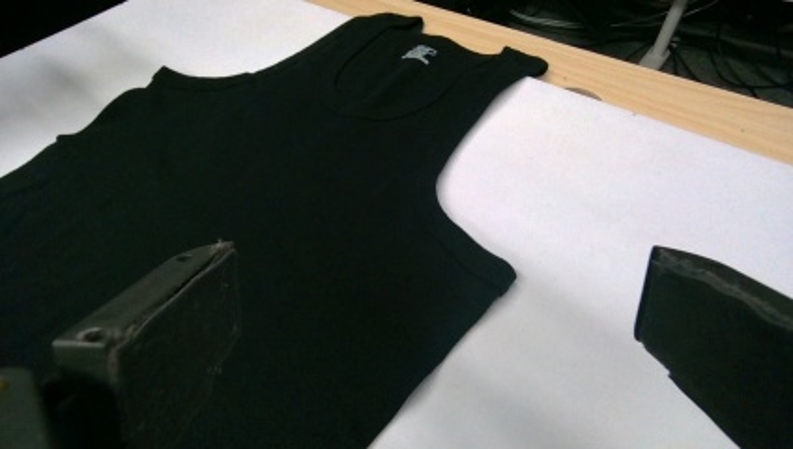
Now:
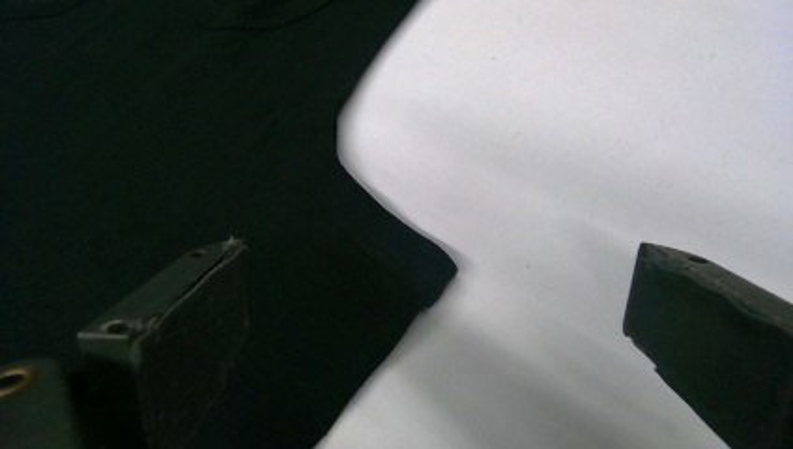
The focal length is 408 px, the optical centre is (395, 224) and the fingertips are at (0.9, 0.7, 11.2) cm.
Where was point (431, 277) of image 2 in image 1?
[501, 278]
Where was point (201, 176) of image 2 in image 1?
[345, 209]
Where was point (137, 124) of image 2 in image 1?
[293, 172]
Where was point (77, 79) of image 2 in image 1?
[243, 137]
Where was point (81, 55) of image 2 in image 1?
[243, 121]
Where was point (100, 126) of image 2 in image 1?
[265, 171]
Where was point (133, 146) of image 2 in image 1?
[293, 187]
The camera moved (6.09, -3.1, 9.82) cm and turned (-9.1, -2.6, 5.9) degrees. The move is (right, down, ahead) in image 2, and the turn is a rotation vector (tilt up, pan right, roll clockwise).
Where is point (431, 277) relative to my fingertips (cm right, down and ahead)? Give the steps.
In image 1: (501, 278)
Lens distortion: small
Corrected for the turn = (501, 278) rotated by (9.1, 2.6, -5.9) degrees = (522, 201)
Shift in x = 522 - 431 = 91 px
Pixels from centre = 522 - 395 = 127 px
Depth = (focal length × move right - pixels from centre × move ahead) / shift = (408 × 6.09 - 127 × 9.82) / 91 = (2484.72 - 1247.14) / 91 = 1237.58 / 91 = 13.6 cm
Right of the camera = (x - centre x) × depth / focal length = (431 - 395) × 13.6 / 408 = 1.2 cm
Down from the camera = (y - centre y) × depth / focal length = (277 - 224) × 13.6 / 408 = 1.8 cm
From the fingertips = (right, down, depth) - fingertips = (1.2, 1.8, 13.6) - (0.9, 0.7, 11.2) = (0.3, 1.1, 2.4) cm
If I closed now, would that point be between the fingertips? no
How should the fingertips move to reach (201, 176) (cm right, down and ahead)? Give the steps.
In image 1: (345, 209)
Lens distortion: small
Corrected for the turn = (345, 209) rotated by (9.1, 2.6, -5.9) degrees = (358, 148)
Shift in x = 358 - 201 = 157 px
Pixels from centre = 358 - 395 = -37 px
Depth = (focal length × move right - pixels from centre × move ahead) / shift = (408 × 6.09 - (-37) × 9.82) / 157 = (2484.72 - (-363.34)) / 157 = 2848.06 / 157 = 18.1 cm
Right of the camera = (x - centre x) × depth / focal length = (201 - 395) × 18.1 / 408 = -8.6 cm
Down from the camera = (y - centre y) × depth / focal length = (176 - 224) × 18.1 / 408 = -2.1 cm
From the fingertips = (right, down, depth) - fingertips = (-8.6, -2.1, 18.1) - (0.9, 0.7, 11.2) = (-9.5, -2.8, 6.9) cm
If I closed now, would that point be between the fingertips? no
